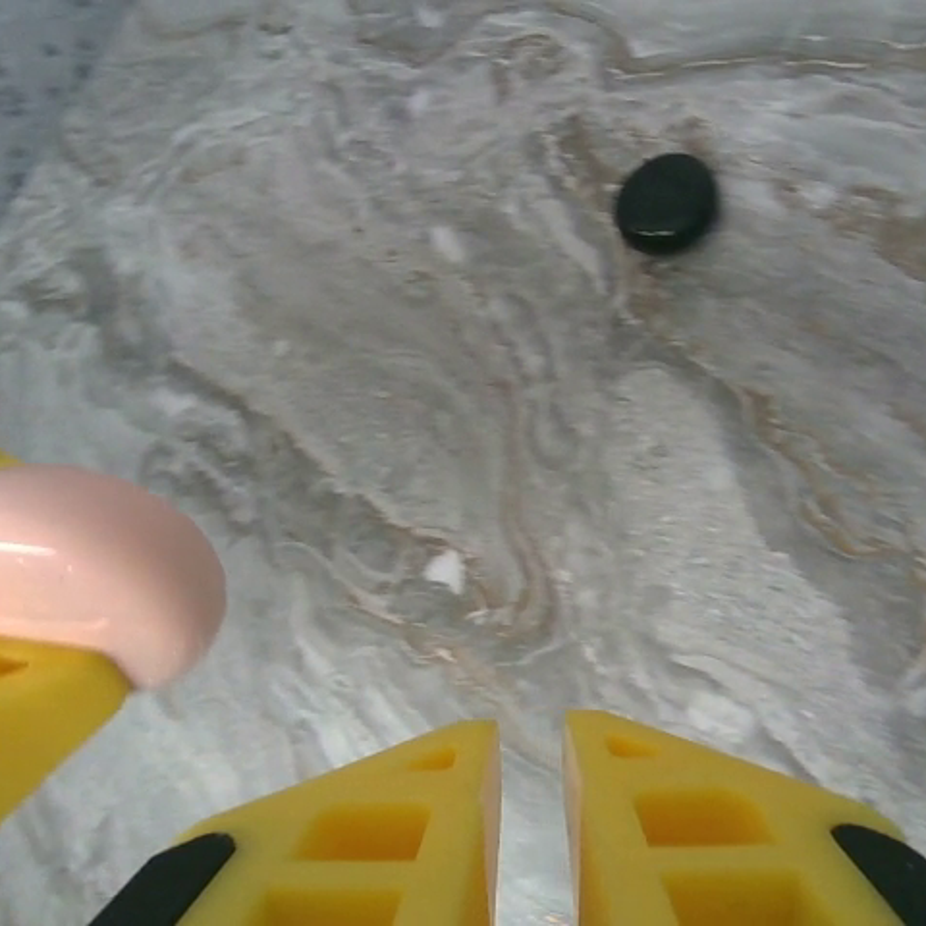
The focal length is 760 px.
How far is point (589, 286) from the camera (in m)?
0.362
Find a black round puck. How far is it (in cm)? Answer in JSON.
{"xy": [666, 207], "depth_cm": 33.6}
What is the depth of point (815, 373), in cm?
30.5
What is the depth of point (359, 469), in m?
0.381
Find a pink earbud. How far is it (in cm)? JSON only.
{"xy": [53, 554], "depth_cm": 11.7}
